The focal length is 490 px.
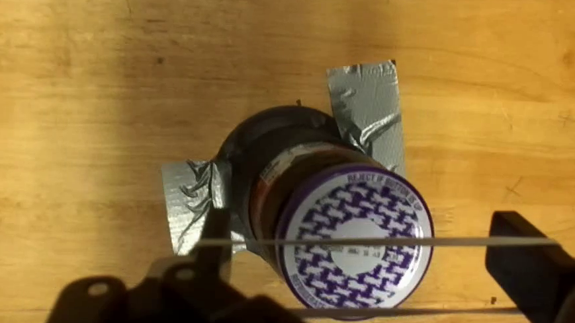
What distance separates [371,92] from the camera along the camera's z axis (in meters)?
0.32

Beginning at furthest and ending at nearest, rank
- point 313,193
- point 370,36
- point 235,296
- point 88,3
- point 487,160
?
1. point 487,160
2. point 370,36
3. point 88,3
4. point 313,193
5. point 235,296

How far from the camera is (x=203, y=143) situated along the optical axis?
306mm

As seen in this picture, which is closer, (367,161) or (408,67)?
(367,161)

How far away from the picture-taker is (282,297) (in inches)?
13.24

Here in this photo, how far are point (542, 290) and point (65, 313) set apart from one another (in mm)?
119

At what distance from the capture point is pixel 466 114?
0.34 metres

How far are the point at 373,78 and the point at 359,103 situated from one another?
0.74 inches

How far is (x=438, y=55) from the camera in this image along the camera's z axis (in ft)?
1.08

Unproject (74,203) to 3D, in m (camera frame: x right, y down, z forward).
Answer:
(-0.131, 0.026, 0.294)

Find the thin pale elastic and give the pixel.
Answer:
[459, 242]

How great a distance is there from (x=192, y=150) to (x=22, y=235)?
114 mm

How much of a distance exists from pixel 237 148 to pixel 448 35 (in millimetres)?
161

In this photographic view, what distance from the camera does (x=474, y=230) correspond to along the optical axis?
0.35 meters

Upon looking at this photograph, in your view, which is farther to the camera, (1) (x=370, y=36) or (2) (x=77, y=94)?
(1) (x=370, y=36)

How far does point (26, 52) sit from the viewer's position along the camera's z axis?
278 mm

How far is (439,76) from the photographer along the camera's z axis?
13.07 inches

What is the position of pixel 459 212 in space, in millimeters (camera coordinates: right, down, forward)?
(121, 36, 348)
